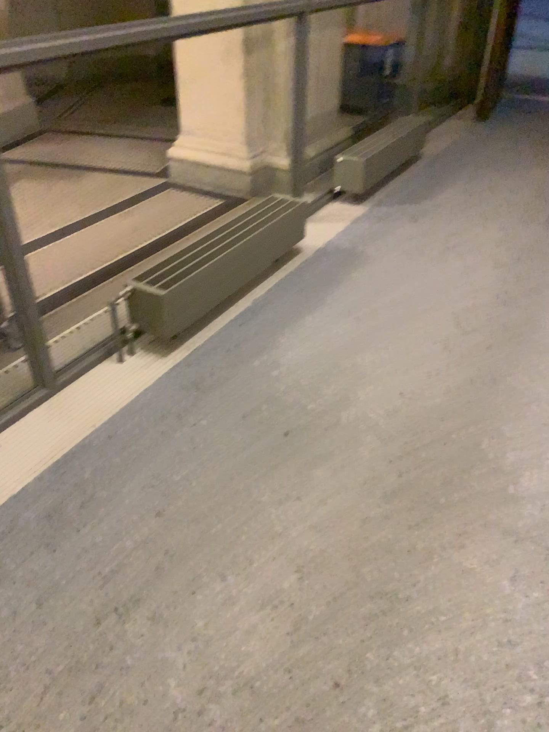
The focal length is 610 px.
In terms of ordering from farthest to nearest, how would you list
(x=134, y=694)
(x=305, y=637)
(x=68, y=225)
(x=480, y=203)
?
(x=480, y=203), (x=68, y=225), (x=305, y=637), (x=134, y=694)

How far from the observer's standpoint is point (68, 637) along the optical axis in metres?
1.47

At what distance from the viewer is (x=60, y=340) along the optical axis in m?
2.51

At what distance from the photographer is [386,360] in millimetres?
2420

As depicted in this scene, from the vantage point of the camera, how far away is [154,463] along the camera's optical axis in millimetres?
1950

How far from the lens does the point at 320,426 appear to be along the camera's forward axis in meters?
2.10

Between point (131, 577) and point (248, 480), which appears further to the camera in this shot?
point (248, 480)

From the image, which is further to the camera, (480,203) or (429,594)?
(480,203)

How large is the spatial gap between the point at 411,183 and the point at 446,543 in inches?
119

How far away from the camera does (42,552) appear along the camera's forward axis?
1667mm

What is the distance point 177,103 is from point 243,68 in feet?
1.90

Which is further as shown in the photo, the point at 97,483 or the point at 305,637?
the point at 97,483

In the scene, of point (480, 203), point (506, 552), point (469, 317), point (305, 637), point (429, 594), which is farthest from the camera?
point (480, 203)

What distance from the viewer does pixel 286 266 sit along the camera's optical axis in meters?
3.06

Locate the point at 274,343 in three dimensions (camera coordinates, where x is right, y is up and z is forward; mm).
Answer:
(5, 62, 2510)

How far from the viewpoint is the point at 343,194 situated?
381 cm

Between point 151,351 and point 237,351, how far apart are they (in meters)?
0.35

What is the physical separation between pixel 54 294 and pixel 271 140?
199 centimetres

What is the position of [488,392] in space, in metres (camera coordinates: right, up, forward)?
(0.81, -0.13, 2.26)

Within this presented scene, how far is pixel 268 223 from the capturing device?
284 centimetres

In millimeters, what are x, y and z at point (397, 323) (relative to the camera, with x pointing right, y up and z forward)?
(543, 153, 2648)

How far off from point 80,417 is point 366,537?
1.07 meters

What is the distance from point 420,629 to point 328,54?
3.56 meters
